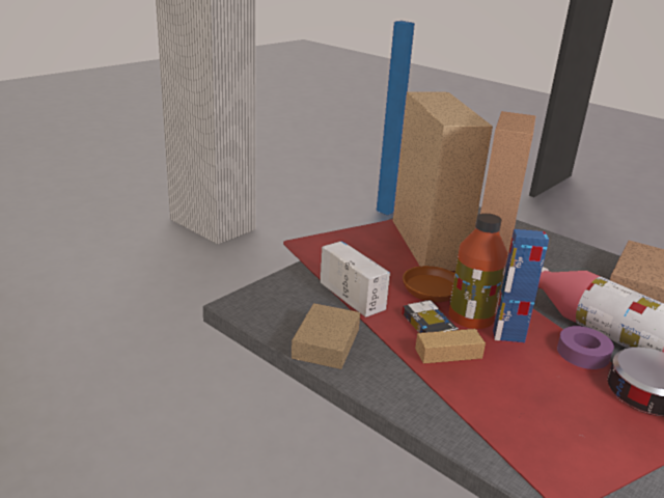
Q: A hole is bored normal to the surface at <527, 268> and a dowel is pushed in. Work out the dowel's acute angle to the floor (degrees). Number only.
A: 0
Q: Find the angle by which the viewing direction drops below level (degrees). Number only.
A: 27
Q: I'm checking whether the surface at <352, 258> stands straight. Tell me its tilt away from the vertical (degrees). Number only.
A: 89
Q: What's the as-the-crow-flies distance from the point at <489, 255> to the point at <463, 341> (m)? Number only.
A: 0.109
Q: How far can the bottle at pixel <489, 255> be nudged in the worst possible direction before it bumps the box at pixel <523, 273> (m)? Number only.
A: 0.009
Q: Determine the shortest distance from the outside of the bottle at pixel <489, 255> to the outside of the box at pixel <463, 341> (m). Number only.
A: 0.035
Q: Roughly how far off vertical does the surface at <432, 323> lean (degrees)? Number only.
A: 90
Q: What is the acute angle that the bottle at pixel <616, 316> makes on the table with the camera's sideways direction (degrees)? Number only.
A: 48
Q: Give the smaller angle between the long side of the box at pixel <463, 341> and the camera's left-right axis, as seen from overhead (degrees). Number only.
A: 12
